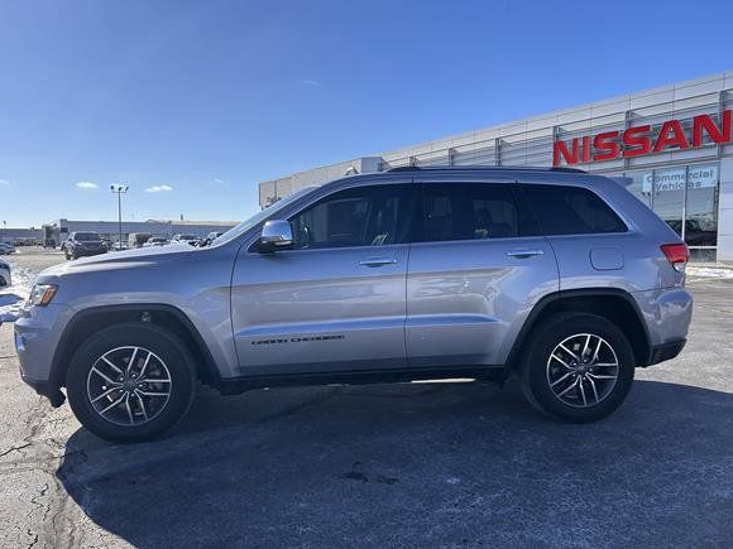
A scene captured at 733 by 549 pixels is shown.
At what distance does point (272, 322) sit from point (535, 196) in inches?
90.4

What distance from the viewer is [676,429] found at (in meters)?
4.20

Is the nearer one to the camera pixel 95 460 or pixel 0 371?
pixel 95 460

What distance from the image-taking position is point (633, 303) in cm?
431

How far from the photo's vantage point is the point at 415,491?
10.6ft

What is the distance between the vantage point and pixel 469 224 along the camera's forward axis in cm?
428

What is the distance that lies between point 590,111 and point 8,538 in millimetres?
23312

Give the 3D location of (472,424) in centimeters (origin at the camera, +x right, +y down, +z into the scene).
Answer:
(82, 117, 430)

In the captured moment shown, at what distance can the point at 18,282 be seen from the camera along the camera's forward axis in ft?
51.9

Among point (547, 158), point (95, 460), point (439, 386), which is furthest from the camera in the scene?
point (547, 158)

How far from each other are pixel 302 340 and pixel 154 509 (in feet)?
4.66

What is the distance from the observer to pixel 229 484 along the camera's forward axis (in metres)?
3.34

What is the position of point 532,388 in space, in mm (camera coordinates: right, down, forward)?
(1265, 868, 4237)

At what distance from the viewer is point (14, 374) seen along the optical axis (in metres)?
5.97

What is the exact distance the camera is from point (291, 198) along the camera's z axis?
427cm

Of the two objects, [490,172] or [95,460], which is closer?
[95,460]

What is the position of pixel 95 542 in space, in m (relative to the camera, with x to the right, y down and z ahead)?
(-1.37, 1.35, 2.73)

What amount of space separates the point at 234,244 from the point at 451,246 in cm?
160

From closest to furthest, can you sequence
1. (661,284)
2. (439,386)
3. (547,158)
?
(661,284) < (439,386) < (547,158)

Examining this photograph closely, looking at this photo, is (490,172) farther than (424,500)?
Yes

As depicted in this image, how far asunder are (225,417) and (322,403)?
849 millimetres

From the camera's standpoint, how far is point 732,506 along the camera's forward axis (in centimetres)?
306

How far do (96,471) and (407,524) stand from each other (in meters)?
2.07
